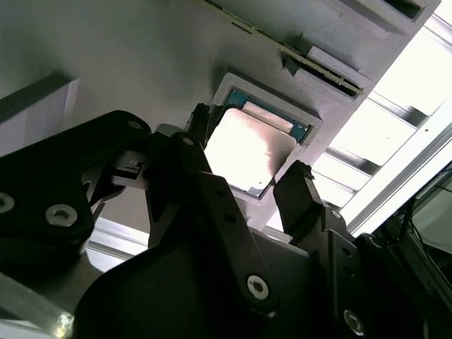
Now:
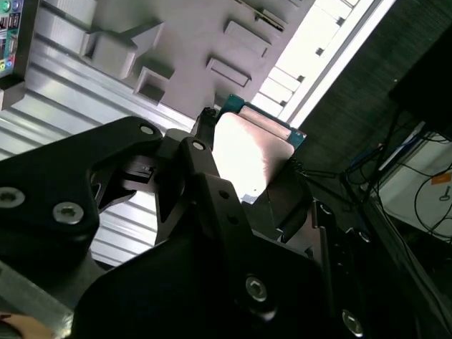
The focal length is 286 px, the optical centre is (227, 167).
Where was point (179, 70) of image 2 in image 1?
hidden
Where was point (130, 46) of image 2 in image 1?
out of view
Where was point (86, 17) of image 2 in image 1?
out of view
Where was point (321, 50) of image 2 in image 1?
[421, 117]
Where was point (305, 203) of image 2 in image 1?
on the gripper
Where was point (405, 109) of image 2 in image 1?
hidden
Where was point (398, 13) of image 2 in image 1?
hidden
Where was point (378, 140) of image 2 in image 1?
hidden
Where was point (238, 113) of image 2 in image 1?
moved
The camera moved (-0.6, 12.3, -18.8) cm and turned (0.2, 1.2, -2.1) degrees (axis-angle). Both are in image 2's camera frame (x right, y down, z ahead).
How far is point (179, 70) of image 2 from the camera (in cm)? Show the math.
In image 1: hidden, so can't triangulate
Estimated depth ~ 36.6 cm
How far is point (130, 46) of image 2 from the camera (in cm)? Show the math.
In image 1: out of view, so can't triangulate
Estimated depth ~ 22.4 cm
